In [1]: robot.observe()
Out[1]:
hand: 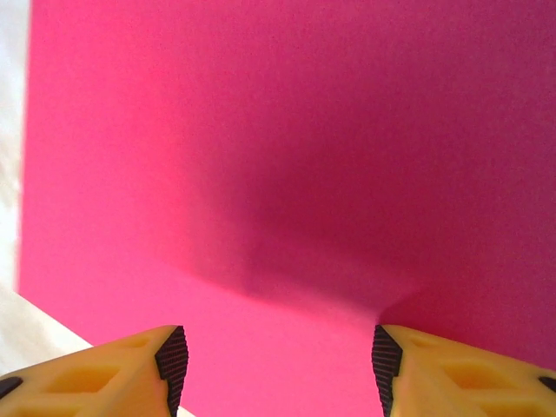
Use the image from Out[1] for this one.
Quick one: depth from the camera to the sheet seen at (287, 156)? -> Approx. 8.8 cm
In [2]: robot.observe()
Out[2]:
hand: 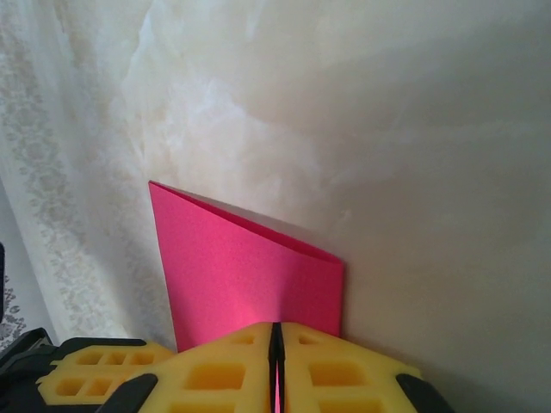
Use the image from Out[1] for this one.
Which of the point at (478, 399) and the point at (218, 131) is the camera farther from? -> The point at (218, 131)
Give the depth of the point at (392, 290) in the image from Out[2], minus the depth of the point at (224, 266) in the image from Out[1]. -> -3.6 cm
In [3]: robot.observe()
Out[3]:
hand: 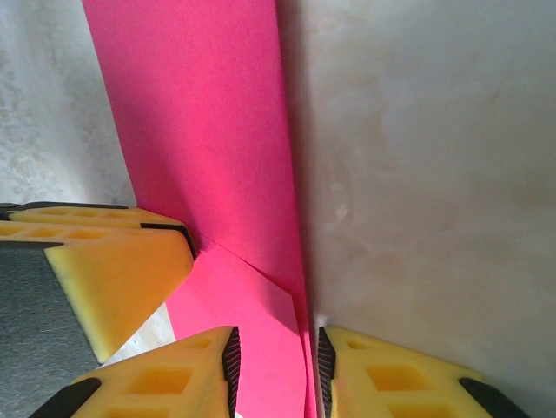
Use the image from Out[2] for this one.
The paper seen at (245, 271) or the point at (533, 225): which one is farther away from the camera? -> The paper seen at (245, 271)
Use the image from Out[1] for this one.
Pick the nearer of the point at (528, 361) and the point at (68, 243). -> The point at (528, 361)
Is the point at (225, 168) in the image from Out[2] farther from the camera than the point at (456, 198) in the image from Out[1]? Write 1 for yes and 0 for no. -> 1
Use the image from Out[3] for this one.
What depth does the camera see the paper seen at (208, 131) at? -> Approx. 9.4 cm
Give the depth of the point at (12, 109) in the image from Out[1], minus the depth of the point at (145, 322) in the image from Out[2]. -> -8.0 cm
